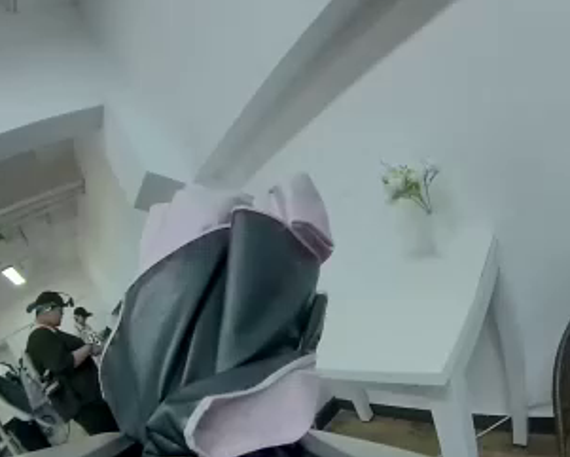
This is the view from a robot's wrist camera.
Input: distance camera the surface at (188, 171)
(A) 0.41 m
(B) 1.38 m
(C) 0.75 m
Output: B
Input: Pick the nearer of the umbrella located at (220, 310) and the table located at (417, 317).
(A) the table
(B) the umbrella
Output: B
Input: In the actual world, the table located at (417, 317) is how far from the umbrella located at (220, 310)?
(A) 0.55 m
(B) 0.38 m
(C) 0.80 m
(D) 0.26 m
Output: A
